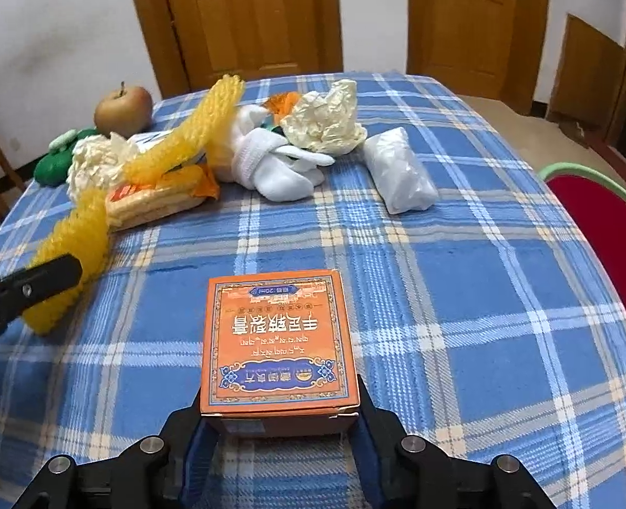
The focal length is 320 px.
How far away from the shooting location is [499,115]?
1.697m

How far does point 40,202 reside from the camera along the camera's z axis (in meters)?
0.253

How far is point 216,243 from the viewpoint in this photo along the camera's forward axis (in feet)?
0.602

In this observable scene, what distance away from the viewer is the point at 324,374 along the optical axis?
84mm

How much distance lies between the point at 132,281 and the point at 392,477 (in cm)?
16.7

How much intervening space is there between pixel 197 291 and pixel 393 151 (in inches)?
5.63

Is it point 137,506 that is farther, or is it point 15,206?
point 15,206

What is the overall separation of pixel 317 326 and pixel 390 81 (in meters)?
0.399

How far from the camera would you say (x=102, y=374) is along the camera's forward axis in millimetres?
127

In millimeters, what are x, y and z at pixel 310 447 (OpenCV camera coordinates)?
(0, 72, 107)

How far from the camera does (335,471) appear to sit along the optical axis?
101mm

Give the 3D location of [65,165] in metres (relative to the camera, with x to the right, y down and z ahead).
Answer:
(-0.258, -0.106, 0.263)

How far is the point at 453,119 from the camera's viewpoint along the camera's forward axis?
0.300 metres

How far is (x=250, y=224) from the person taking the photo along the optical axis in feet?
0.635

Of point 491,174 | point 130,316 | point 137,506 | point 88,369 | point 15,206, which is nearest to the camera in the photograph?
point 137,506

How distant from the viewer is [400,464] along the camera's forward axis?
68 mm

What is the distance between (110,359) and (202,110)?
0.151 m

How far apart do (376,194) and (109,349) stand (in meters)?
0.184

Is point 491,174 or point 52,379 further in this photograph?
point 491,174

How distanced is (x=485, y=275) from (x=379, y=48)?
1.755 m

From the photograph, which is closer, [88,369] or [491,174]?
[88,369]

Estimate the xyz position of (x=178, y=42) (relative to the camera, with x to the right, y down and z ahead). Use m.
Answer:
(-0.743, -1.291, 1.502)

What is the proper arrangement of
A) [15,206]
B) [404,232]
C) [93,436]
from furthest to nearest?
[15,206]
[404,232]
[93,436]
